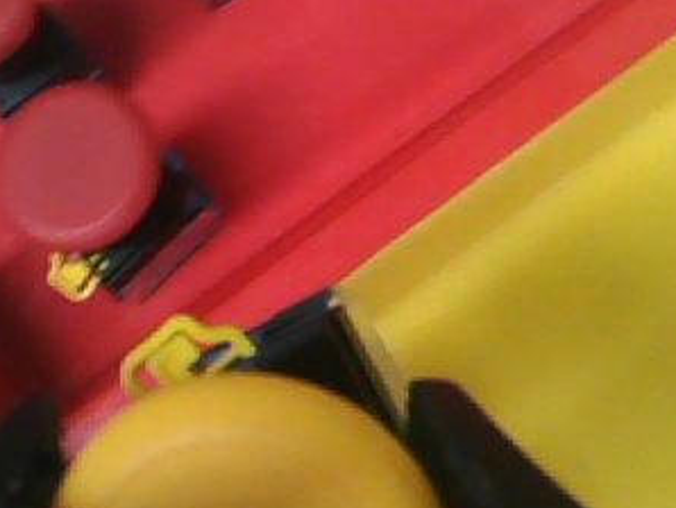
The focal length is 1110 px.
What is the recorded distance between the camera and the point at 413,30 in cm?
32.3

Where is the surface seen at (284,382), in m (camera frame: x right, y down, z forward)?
(-0.005, 0.011, 0.101)

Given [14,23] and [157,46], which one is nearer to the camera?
[14,23]

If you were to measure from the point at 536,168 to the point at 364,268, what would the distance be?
0.184 ft

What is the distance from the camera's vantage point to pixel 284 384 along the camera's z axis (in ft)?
0.328

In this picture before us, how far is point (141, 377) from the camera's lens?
194 mm

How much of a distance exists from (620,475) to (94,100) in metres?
0.165

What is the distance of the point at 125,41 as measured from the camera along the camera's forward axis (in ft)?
1.075

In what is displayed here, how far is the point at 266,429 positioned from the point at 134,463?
0.011 metres

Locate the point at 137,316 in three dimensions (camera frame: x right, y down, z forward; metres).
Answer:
(-0.057, 0.018, 0.314)

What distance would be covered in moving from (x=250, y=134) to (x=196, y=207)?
3.6cm

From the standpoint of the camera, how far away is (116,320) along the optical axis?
314 mm

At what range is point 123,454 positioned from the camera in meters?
0.093

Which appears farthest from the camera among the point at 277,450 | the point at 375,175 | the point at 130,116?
the point at 375,175

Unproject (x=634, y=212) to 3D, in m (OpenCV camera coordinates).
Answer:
(0.080, -0.012, 0.313)

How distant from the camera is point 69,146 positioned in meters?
0.244

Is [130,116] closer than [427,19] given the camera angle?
Yes

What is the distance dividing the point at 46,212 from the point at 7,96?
58mm

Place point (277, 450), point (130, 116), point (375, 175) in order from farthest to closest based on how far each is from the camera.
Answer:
point (375, 175)
point (130, 116)
point (277, 450)

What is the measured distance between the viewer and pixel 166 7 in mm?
329

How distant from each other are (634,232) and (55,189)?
0.158 m

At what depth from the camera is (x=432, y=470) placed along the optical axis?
101 mm

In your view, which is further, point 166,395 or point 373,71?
point 373,71
